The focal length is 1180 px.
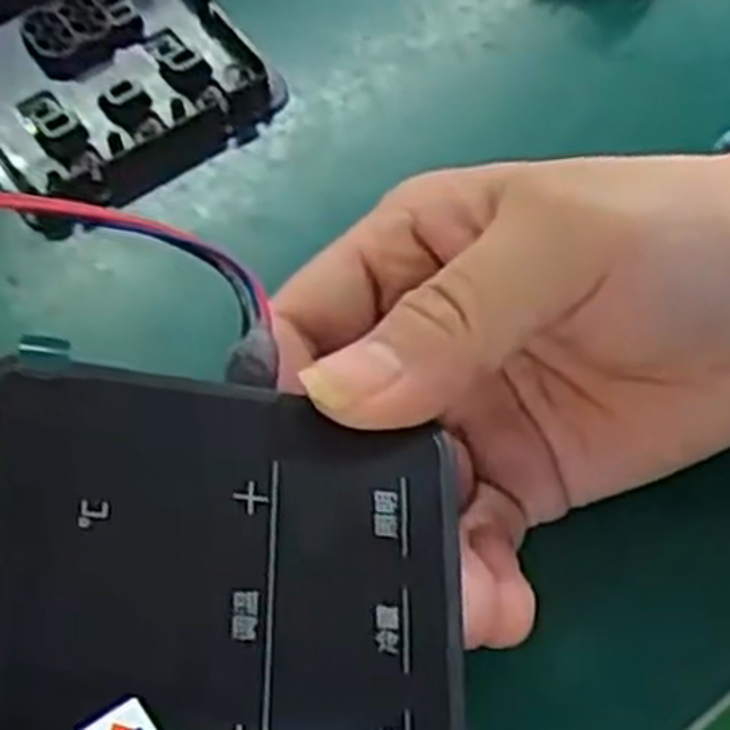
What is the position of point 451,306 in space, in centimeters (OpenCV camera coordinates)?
(1.5, -1.0, 20.7)

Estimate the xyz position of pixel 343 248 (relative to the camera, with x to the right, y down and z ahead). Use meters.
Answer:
(-0.004, -0.024, 0.243)

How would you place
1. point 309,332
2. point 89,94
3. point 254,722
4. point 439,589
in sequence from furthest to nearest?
point 89,94 → point 309,332 → point 439,589 → point 254,722

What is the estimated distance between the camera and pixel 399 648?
0.191 meters

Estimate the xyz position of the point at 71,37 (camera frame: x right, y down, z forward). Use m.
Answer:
(-0.086, -0.096, 0.348)

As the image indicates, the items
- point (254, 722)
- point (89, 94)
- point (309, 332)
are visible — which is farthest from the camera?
point (89, 94)

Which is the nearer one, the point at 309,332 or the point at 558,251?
the point at 558,251

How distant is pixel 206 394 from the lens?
0.201 meters

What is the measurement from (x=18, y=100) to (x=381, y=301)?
0.158m

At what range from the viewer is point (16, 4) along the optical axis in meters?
0.360

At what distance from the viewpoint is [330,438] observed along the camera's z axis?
0.204 m

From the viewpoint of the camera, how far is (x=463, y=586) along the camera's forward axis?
7.98 inches

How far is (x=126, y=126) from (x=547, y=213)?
0.164 metres

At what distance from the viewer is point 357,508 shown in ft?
0.660

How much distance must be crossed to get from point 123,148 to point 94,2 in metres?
0.056

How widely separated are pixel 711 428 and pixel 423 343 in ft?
0.259

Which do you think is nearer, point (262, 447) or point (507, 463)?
point (262, 447)

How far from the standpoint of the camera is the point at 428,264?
23.9 centimetres

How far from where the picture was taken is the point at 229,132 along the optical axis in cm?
33.6

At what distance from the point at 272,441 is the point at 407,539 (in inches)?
1.13

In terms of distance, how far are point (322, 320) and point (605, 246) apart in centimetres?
5.9

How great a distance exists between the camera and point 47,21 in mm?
349

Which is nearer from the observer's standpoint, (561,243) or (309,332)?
(561,243)
